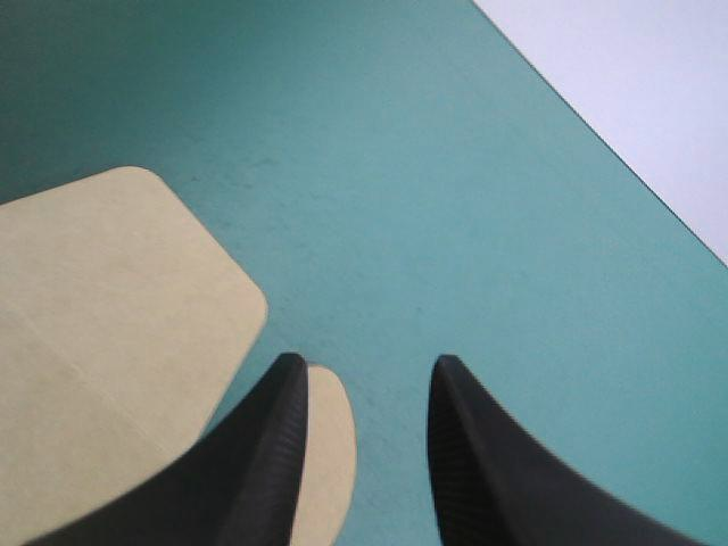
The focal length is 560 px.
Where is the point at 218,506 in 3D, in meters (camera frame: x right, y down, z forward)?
(-0.017, 0.030, 0.066)

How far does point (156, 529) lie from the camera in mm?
61

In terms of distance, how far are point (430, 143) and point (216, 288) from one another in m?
0.182

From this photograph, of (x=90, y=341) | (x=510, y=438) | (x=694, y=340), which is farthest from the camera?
(x=694, y=340)

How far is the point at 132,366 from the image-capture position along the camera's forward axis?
11.91 inches

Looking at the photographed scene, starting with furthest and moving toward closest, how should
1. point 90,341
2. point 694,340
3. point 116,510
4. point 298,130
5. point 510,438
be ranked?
point 694,340, point 298,130, point 90,341, point 510,438, point 116,510

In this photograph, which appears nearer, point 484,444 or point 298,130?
point 484,444

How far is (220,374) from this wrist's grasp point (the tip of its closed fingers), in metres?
0.220

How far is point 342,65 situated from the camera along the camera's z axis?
0.389 meters

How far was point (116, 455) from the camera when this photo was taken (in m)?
0.305

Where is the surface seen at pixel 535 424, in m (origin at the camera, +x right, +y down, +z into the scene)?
(0.120, 0.124, 0.394)

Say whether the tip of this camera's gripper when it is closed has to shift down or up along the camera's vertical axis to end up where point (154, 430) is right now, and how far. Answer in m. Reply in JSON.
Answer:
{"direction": "down", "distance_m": 0.070}

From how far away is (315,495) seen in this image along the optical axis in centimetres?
33.7

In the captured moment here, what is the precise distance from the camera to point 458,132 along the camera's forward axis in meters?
0.413

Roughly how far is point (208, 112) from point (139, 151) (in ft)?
0.160

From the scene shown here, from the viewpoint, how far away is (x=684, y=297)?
45.9 cm

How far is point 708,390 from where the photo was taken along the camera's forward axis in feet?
1.478

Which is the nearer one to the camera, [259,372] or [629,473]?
[259,372]

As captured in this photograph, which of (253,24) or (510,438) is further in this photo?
(253,24)

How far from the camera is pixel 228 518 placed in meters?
0.063

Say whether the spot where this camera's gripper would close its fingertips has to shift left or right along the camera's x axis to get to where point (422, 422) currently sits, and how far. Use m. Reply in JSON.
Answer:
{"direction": "right", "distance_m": 0.038}

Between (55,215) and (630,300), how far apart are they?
0.402 meters

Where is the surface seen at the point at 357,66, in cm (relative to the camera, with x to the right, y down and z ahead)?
(-0.3, -12.6, 39.3)

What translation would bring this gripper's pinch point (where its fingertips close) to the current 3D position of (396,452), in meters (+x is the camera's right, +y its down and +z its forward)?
(0.020, 0.099, 0.237)

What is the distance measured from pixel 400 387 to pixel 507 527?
31.0cm

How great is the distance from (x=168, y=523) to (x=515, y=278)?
37.3 cm

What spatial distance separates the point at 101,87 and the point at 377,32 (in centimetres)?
18.7
